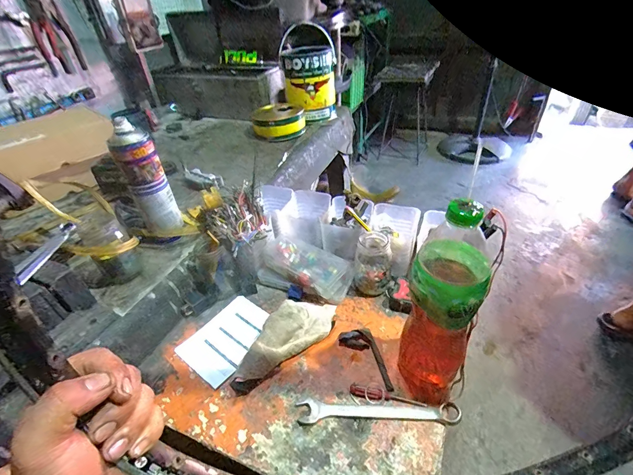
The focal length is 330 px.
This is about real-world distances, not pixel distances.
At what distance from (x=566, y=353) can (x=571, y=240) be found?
1.991 feet

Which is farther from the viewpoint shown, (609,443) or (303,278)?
(303,278)

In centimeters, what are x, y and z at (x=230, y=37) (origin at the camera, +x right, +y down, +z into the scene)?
(-30.8, -72.2, 118.0)

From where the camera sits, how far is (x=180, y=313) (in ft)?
1.84

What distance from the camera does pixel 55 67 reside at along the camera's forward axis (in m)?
0.90

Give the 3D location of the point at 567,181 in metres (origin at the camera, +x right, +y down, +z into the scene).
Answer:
(1.315, -0.292, 1.715)

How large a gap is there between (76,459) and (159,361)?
0.31m

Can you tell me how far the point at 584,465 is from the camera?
30.9 cm

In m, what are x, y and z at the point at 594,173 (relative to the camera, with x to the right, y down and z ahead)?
(1.504, -0.347, 1.773)

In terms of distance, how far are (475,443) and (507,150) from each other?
1.76 m

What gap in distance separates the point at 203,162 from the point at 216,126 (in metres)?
0.23

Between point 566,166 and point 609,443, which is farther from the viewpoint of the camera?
point 566,166

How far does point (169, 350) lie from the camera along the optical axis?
525 mm

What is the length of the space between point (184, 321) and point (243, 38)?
1068 millimetres

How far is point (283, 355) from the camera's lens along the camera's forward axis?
0.48 metres

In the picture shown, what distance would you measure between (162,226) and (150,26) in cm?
80.0

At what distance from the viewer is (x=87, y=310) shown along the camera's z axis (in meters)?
0.47

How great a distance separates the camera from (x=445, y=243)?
385mm

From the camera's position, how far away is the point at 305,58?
98.2 cm

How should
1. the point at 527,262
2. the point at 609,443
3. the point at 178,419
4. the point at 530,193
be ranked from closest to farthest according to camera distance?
the point at 609,443, the point at 178,419, the point at 527,262, the point at 530,193

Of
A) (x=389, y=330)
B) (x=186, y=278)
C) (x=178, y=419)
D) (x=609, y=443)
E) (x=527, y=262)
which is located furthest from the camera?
(x=527, y=262)

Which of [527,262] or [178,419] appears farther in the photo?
[527,262]

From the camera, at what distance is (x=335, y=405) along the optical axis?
43.7 centimetres
